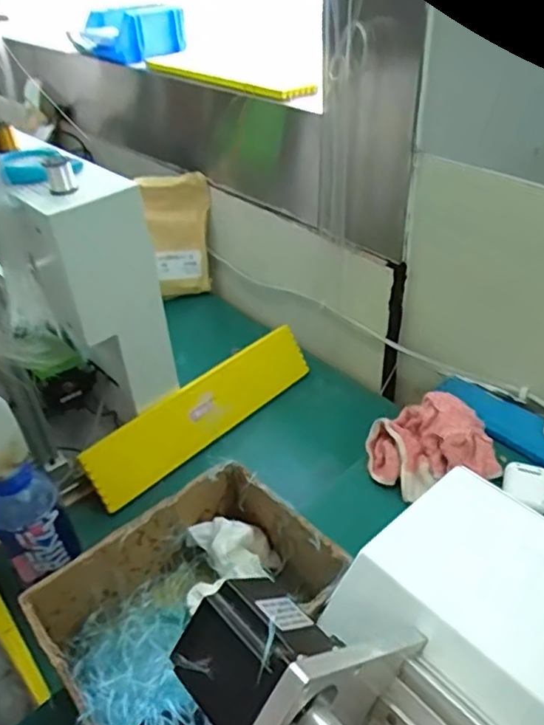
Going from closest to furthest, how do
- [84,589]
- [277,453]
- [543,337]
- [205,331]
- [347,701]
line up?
[347,701], [84,589], [543,337], [277,453], [205,331]

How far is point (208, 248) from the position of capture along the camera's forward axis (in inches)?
42.40

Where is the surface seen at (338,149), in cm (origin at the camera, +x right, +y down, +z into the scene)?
(8.4, -27.1, 74.9)

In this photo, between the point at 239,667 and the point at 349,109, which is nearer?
the point at 239,667

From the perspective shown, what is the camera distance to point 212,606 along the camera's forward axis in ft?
0.92

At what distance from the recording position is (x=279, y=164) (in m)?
1.12

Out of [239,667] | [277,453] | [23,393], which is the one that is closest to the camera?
[239,667]

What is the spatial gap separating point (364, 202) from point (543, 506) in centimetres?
42.9

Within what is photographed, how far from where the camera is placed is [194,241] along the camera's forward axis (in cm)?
106.0

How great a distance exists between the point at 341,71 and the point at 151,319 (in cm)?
36.4

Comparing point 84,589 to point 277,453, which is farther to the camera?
point 277,453

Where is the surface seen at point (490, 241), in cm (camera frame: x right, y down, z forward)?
(24.5, -13.5, 65.7)

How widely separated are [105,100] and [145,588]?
1252 millimetres

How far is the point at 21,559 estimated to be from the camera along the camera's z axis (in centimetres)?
58.1

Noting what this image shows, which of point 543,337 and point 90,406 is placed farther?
point 90,406

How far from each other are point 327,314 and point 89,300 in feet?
1.32

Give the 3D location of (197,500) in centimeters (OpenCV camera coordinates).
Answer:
(-6.4, 11.9, 50.8)

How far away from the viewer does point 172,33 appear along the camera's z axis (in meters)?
1.11

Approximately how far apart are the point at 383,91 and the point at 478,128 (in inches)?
5.34

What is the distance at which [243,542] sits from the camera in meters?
0.50

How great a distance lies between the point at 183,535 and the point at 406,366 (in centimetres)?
45.6

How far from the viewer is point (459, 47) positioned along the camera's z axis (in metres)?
0.58

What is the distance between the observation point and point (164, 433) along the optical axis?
0.75 m
